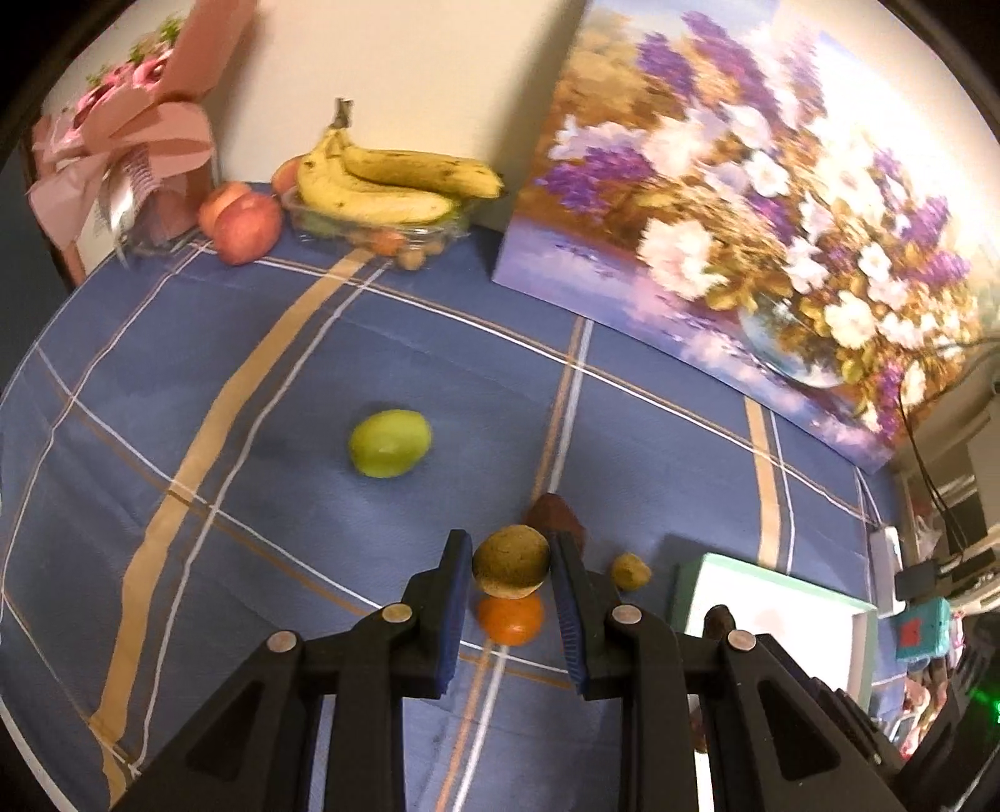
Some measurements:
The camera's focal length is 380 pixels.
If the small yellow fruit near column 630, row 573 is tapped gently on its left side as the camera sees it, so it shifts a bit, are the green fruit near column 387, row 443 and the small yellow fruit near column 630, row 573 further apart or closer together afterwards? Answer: Further apart.
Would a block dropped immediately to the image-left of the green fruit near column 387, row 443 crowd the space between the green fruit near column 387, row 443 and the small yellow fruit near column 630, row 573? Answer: No.
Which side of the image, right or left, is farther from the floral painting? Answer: Left.
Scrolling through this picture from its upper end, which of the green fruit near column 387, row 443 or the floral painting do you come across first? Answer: The floral painting.
